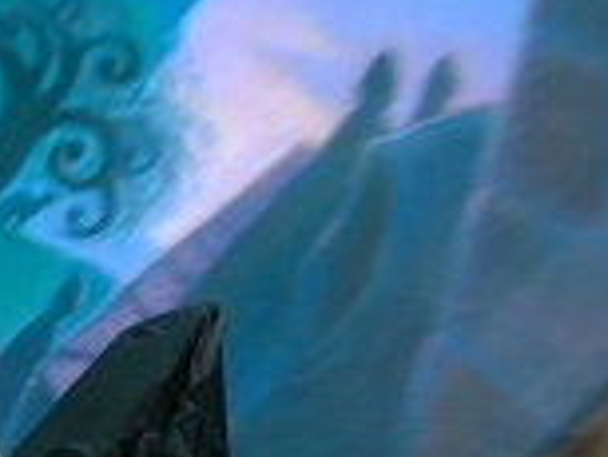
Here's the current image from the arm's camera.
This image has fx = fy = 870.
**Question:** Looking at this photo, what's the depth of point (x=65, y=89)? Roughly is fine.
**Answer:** 193 mm

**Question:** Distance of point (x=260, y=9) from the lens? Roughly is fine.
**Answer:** 185 mm

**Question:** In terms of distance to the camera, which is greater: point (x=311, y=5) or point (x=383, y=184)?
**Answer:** point (x=311, y=5)

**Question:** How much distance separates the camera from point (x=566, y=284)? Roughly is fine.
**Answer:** 130 mm

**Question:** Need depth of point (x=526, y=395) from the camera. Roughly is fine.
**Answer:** 124 mm

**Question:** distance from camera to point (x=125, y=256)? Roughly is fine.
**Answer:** 164 mm

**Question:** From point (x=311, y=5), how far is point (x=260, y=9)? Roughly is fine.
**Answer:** 12 mm

